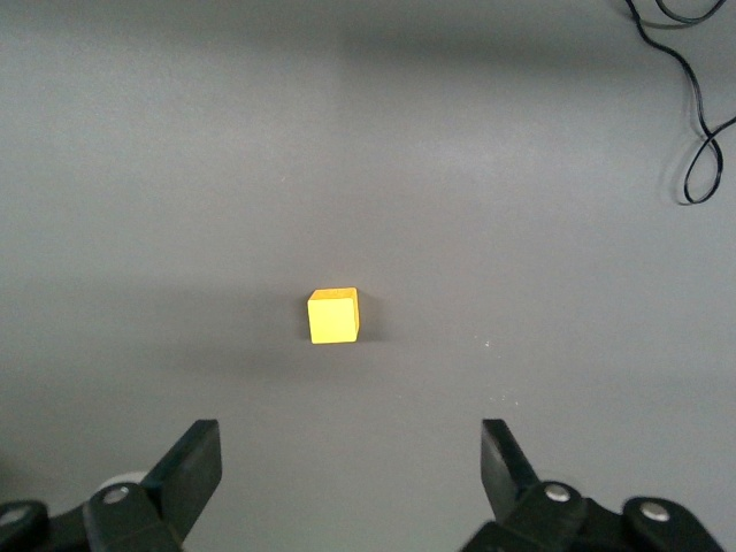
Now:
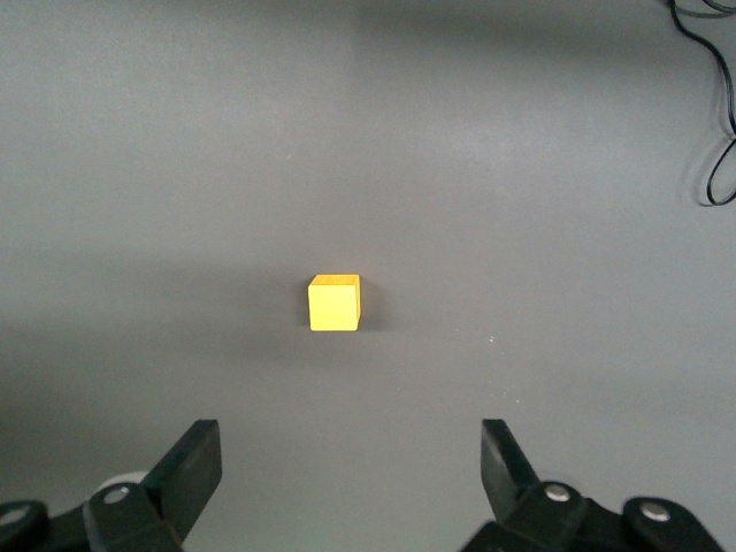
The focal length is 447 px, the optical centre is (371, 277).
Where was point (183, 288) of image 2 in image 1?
[188, 308]
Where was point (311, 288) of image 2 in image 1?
[310, 303]
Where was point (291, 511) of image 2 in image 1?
[301, 522]
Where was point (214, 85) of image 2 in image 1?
[210, 115]
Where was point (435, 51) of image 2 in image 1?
[417, 72]
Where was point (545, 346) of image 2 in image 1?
[540, 348]
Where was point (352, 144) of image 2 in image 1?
[343, 163]
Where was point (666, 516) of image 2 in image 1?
on the gripper
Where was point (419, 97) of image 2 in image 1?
[404, 116]
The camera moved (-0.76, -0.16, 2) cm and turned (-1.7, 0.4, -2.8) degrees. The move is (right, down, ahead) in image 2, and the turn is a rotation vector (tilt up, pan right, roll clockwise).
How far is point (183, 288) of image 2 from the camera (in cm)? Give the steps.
Same point in image 1: (188, 308)
Lens distortion: small
With the camera's turn undone = (188, 308) rotated by (1.7, -0.4, 2.8) degrees = (184, 286)
Shift in y = 286 - 288 = -2 px, too small to triangulate
Depth ≈ 52.5 cm
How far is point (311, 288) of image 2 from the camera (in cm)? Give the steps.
Same point in image 1: (310, 303)
Lens distortion: small
With the camera's turn undone = (310, 303) rotated by (1.7, -0.4, 2.8) degrees = (306, 287)
Shift in x = 306 - 311 = -5 px, too small to triangulate
Depth ≈ 46.8 cm
